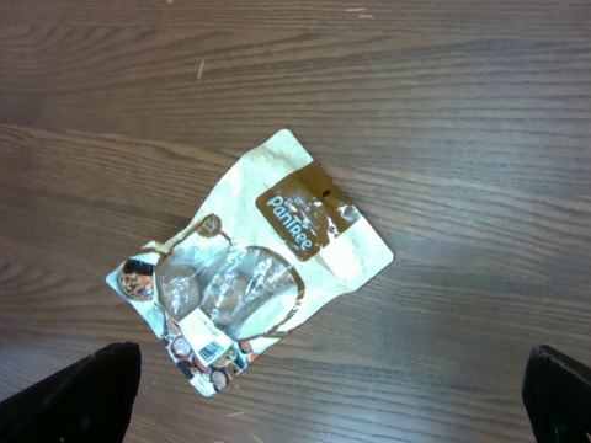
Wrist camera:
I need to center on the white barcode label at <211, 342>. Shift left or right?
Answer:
left
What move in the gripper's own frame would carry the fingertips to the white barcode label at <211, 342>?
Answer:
Left: 0.110 metres, then down: 0.185 metres, then forward: 0.215 metres.
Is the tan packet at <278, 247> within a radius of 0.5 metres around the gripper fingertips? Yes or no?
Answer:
Yes.
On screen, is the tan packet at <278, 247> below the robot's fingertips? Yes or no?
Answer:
No.
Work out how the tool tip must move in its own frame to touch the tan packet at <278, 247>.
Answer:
Left: 0.045 metres, then down: 0.094 metres, then forward: 0.232 metres.
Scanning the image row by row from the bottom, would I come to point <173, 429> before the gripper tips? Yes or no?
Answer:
Yes.
